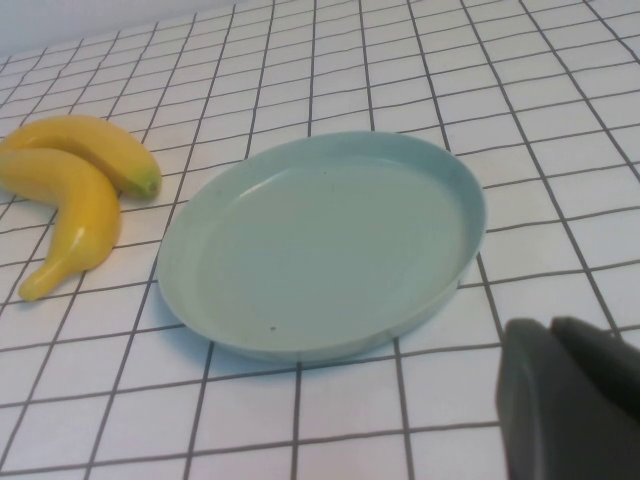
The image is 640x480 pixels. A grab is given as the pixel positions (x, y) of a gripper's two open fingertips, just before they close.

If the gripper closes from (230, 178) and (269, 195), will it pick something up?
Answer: Yes

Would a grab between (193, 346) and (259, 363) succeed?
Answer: No

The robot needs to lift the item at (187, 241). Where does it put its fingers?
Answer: [[412, 283], [471, 310]]

